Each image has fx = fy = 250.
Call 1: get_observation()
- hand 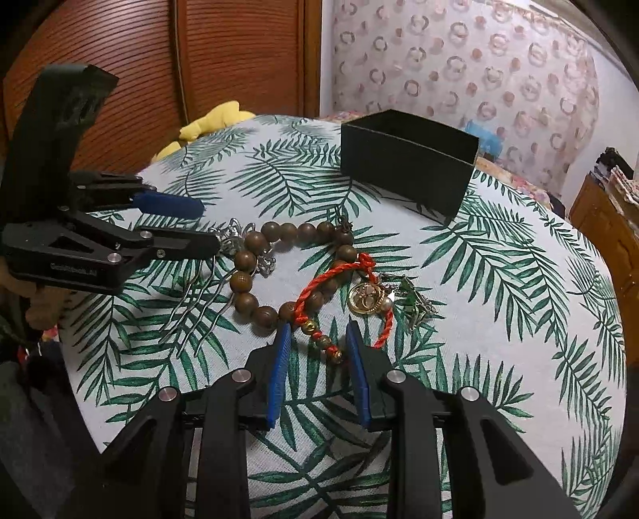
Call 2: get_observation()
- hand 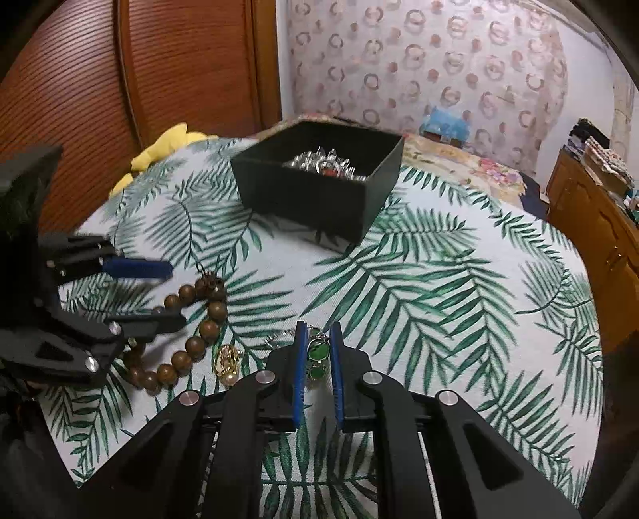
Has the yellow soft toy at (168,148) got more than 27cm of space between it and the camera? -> yes
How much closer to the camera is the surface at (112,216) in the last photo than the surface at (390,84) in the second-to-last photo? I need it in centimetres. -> 130.9cm
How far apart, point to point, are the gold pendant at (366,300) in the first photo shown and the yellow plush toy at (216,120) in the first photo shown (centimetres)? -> ~71.9cm
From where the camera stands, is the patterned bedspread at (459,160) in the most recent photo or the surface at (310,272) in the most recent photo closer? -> the surface at (310,272) in the most recent photo
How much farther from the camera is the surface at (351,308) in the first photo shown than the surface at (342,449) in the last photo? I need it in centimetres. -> 4.0cm
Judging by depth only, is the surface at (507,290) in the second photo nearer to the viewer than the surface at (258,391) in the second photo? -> no
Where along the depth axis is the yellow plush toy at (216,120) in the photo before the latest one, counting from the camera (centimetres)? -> ~58.6cm
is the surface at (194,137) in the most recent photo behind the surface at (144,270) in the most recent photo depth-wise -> yes
